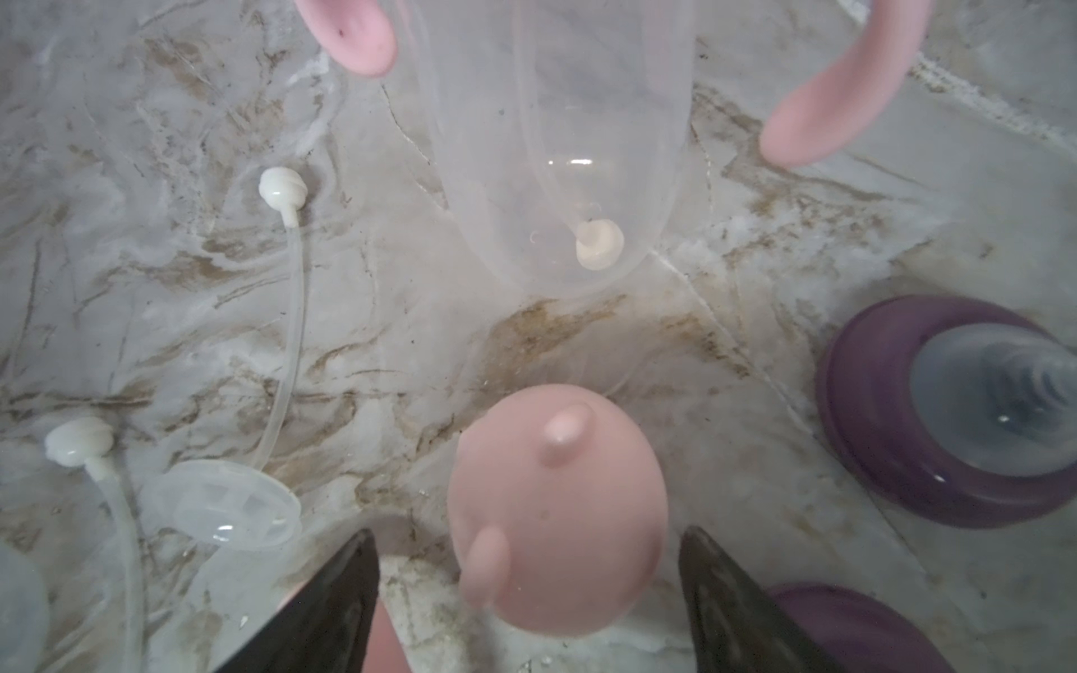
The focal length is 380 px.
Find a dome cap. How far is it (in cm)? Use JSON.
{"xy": [560, 512], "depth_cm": 8.9}
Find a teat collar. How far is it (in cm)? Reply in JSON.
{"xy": [870, 406], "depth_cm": 11.5}
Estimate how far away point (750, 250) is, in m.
0.15
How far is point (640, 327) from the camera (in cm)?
14.7
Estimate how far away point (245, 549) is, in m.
0.14
